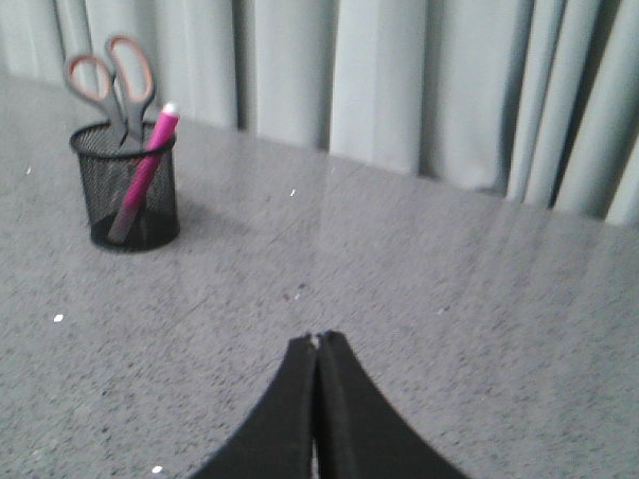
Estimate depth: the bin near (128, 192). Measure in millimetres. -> 463mm
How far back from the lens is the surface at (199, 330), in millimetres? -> 398mm
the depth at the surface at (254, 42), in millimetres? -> 720mm
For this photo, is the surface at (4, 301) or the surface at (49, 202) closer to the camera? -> the surface at (4, 301)
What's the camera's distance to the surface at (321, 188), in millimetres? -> 631mm
